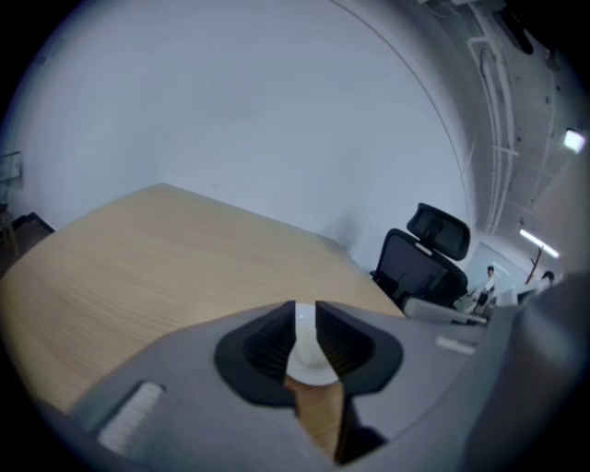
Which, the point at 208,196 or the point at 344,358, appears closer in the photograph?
the point at 344,358

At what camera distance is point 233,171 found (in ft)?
1.546

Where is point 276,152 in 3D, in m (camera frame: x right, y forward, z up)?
(-0.086, 0.490, 0.323)

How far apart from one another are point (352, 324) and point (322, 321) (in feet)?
0.117

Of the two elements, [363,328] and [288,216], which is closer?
[363,328]

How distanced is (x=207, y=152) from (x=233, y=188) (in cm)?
16.7

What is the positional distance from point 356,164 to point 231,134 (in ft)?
1.809

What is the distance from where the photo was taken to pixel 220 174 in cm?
46.1

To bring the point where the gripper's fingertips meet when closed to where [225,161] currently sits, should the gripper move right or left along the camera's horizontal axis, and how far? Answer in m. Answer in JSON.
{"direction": "left", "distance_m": 0.278}

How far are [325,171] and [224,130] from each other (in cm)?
44.0

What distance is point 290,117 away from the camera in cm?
44.1

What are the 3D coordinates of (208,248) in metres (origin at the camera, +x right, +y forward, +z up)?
(-0.219, 0.307, -0.031)

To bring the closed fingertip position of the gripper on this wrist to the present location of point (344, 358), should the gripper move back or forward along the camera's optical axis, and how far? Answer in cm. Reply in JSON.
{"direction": "back", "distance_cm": 4.1}

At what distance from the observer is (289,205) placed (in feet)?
1.973

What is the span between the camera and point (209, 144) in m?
0.399

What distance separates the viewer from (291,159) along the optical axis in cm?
51.8

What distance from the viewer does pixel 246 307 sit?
24.1cm

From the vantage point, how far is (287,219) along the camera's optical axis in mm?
627

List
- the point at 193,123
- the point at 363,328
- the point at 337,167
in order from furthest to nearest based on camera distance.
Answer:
the point at 337,167 > the point at 193,123 > the point at 363,328

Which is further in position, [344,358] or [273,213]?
[273,213]

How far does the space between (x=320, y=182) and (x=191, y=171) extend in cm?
52.8

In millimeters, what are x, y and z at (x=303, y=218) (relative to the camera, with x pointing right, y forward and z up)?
(26, 646, 83)

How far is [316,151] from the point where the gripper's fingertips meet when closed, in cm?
59.0

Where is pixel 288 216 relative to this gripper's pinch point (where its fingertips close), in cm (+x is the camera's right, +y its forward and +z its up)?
(-5.4, 51.0, 14.1)

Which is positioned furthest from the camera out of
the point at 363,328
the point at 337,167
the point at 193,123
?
the point at 337,167

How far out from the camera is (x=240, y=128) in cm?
41.0

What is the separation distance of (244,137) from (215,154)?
0.124 metres
